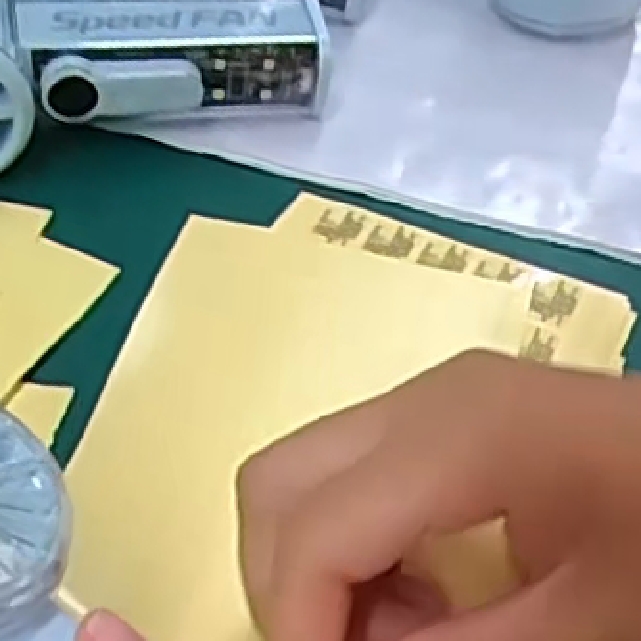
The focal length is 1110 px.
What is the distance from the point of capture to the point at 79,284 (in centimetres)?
34.0

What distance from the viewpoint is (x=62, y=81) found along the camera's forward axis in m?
0.348

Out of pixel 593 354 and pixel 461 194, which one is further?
pixel 461 194

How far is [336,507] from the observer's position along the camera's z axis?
0.204 metres

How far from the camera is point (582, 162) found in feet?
1.225

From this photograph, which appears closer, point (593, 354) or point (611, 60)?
point (593, 354)

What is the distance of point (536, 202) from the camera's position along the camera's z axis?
0.358 m

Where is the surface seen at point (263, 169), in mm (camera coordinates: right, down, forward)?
(-19, -49, 368)

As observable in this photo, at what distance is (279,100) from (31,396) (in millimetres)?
136

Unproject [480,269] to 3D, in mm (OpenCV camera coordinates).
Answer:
(48, -15, 338)

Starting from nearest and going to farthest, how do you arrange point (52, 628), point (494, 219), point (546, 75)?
1. point (52, 628)
2. point (494, 219)
3. point (546, 75)

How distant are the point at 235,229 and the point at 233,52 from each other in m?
0.061

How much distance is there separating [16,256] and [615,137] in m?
0.200

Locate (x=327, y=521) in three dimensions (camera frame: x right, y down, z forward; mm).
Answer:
(1, 37, 205)

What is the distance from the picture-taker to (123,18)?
359 mm

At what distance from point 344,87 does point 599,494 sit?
225mm

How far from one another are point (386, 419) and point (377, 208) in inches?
5.83

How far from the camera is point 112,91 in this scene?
1.168 feet

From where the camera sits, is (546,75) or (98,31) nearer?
(98,31)

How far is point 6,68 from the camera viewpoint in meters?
0.331

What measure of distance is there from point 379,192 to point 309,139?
33 mm

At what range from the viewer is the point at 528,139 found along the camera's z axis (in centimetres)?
38.0

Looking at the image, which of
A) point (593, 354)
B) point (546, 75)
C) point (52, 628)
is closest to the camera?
point (52, 628)
